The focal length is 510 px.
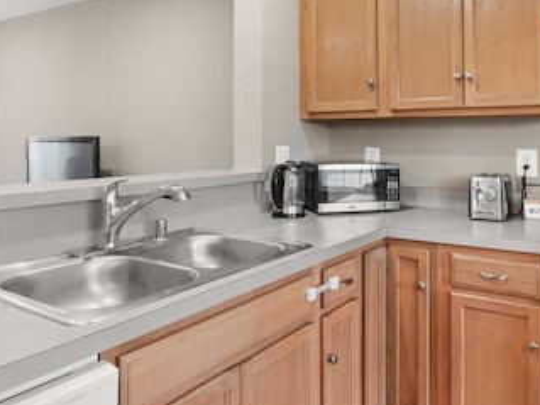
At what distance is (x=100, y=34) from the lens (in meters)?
4.08

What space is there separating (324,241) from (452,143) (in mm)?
1124

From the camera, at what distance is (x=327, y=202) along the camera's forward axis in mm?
2248

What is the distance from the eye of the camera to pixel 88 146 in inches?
151

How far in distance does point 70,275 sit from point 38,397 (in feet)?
2.14

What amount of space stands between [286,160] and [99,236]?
43.6 inches

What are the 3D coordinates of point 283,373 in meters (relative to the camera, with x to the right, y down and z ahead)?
(0.04, 0.47, 1.41)

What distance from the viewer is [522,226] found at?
75.8 inches

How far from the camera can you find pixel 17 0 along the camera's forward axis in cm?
438

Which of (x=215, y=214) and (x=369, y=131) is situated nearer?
(x=215, y=214)

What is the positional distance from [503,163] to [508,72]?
46 centimetres

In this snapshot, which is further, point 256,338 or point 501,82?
point 501,82

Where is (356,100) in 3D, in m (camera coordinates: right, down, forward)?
(0.42, -0.49, 2.39)

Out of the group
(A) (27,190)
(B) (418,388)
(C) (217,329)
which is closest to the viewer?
(C) (217,329)

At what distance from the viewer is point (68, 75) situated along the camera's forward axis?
173 inches

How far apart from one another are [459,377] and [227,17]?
2503 millimetres

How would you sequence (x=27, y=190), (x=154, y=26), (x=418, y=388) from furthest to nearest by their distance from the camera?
(x=154, y=26) > (x=418, y=388) > (x=27, y=190)

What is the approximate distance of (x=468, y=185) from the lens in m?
2.34

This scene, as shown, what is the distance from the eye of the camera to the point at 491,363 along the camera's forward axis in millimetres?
1771

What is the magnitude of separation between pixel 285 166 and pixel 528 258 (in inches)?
40.6

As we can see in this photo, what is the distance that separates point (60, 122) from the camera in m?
4.48

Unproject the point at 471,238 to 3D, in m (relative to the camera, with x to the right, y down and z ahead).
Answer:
(0.74, 0.13, 1.77)

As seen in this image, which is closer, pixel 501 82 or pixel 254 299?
pixel 254 299
